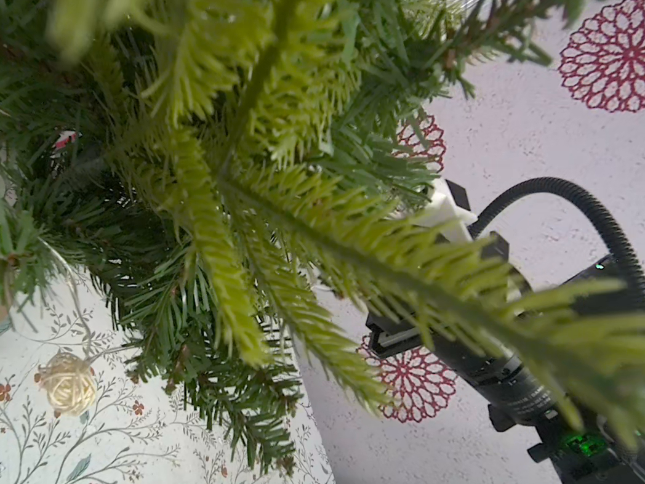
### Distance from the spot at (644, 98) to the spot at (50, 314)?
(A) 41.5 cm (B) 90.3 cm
(B) 90.3 cm

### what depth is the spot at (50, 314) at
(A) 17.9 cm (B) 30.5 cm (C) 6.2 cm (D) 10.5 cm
(B) 30.5 cm

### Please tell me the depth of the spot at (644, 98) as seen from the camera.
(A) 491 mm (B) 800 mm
(B) 800 mm

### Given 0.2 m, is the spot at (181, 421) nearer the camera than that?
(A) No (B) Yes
(A) No

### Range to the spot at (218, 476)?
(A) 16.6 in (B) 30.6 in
(A) 16.6 in

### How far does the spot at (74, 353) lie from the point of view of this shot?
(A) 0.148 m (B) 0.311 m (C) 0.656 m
(B) 0.311 m

